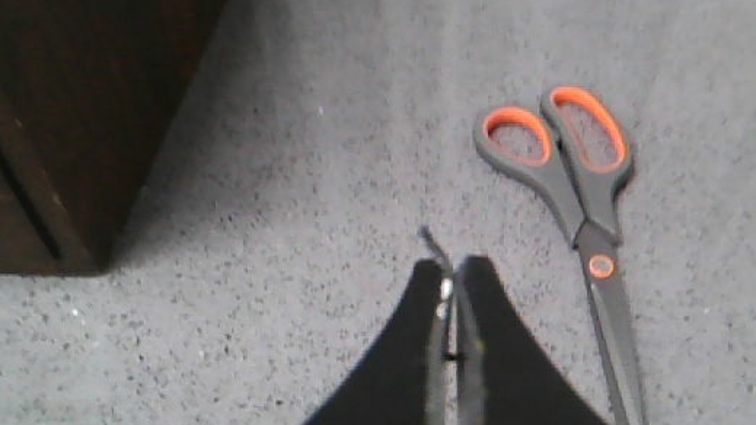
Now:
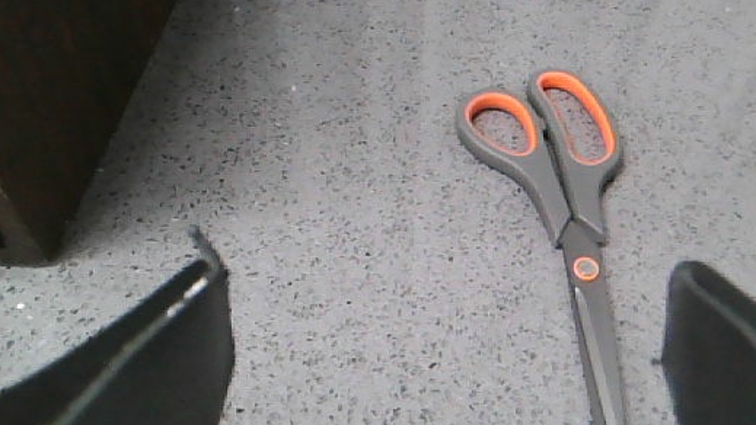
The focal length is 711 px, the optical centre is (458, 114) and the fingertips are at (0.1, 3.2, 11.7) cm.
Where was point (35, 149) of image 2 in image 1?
[88, 167]
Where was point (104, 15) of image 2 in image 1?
[147, 48]
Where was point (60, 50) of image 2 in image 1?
[110, 79]
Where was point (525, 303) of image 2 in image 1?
[544, 300]
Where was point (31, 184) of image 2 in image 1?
[85, 199]
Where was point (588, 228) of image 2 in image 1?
[603, 230]
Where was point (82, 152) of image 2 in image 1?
[129, 171]
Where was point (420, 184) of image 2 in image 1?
[441, 193]
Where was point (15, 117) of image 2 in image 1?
[71, 137]
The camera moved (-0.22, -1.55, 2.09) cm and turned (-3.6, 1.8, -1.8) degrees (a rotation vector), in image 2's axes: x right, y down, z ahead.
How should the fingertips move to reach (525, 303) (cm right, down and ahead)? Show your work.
In image 1: (544, 300)
Lens distortion: small
Corrected for the turn = (544, 300) rotated by (3.6, -1.8, 1.8) degrees = (515, 255)
Shift in y = 255 − 303 = -48 px
Pixels from centre = 255 − 114 = 141 px
Depth = (focal length × move down − pixels from centre × move ahead) ÷ shift = (711 × (-1.55) − 141 × 2.09) ÷ (-48) = (-1102.05 − 294.69) ÷ (-48) = -1396.74 ÷ (-48) = 29.1 cm
Right of the camera = (x − centre x) × depth ÷ focal length = (525 − 458) × 29.1 ÷ 711 = 2.7 cm
Down from the camera = (y − centre y) × depth ÷ focal length = (303 − 114) × 29.1 ÷ 711 = 7.7 cm
From the fingertips = (right, down, depth) − fingertips = (2.7, 7.7, 29.1) − (0.1, 3.2, 11.7) = (2.6, 4.5, 17.4) cm
Between the fingers? no
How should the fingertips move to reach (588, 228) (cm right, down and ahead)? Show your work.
In image 1: (603, 230)
Lens distortion: small
Corrected for the turn = (603, 230) rotated by (3.6, -1.8, 1.8) degrees = (576, 188)
Shift in y = 188 − 228 = -40 px
Pixels from centre = 188 − 114 = 74 px
Depth = (focal length × move down − pixels from centre × move ahead) ÷ shift = (711 × (-1.55) − 74 × 2.09) ÷ (-40) = (-1102.05 − 154.66) ÷ (-40) = -1256.71 ÷ (-40) = 31.4 cm
Right of the camera = (x − centre x) × depth ÷ focal length = (588 − 458) × 31.4 ÷ 711 = 5.7 cm
Down from the camera = (y − centre y) × depth ÷ focal length = (228 − 114) × 31.4 ÷ 711 = 5.0 cm
From the fingertips = (right, down, depth) − fingertips = (5.7, 5.0, 31.4) − (0.1, 3.2, 11.7) = (5.6, 1.8, 19.7) cm
Between the fingers? no
